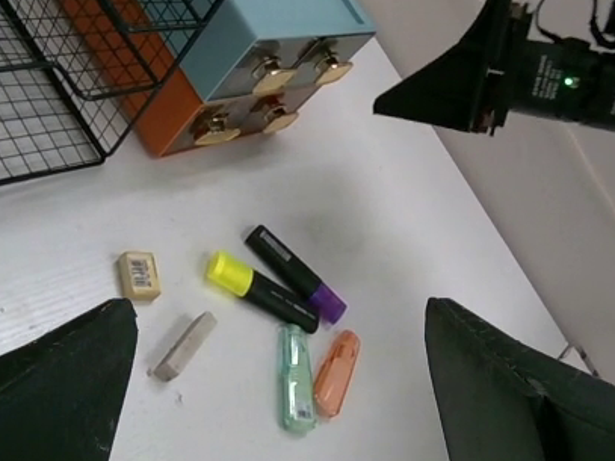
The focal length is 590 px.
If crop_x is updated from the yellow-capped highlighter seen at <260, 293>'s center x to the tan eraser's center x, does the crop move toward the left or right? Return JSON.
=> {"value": "left"}
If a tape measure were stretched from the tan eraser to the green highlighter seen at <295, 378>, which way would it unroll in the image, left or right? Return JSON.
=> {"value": "right"}
